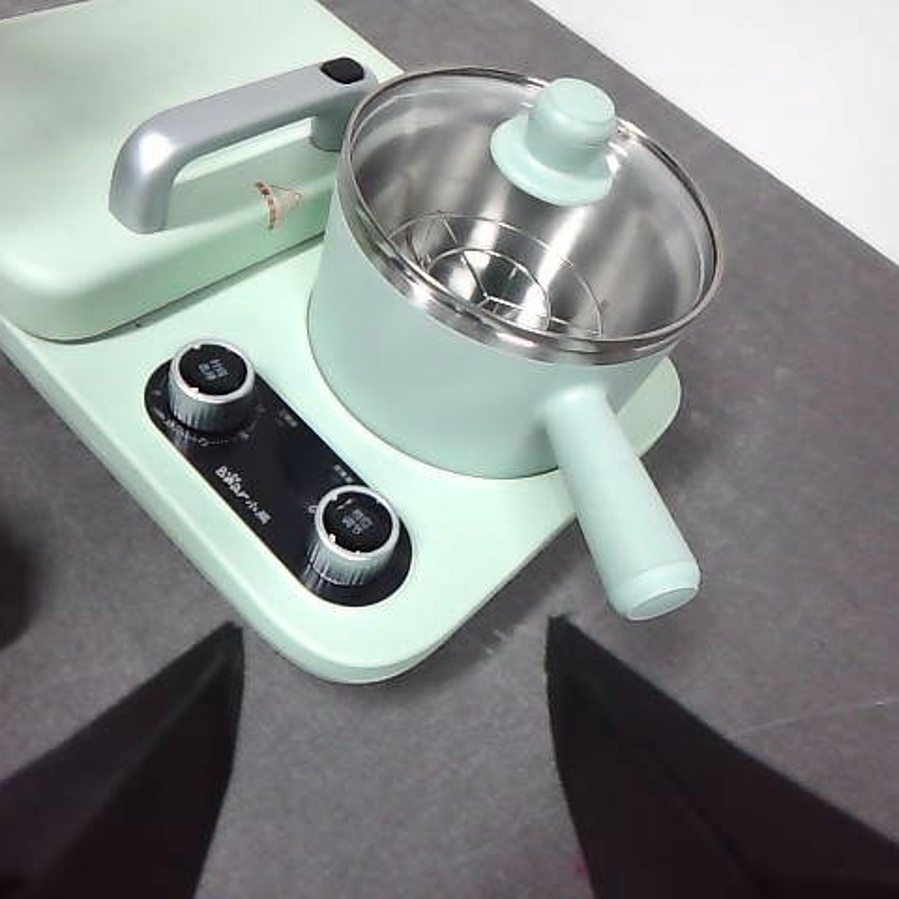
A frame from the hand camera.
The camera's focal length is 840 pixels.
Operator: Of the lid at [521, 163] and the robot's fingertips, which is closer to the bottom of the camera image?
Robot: The robot's fingertips.
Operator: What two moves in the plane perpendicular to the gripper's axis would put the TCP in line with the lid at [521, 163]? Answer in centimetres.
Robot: Right 4.6 cm; up 5.7 cm.
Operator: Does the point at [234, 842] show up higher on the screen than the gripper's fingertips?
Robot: No.
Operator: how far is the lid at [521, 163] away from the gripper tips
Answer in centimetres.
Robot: 23.4 cm.
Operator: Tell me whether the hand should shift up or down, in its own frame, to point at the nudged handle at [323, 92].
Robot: Up.
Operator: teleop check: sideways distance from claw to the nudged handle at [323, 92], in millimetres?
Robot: Left 31 mm.
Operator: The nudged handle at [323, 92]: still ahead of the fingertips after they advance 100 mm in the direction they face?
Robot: Yes.
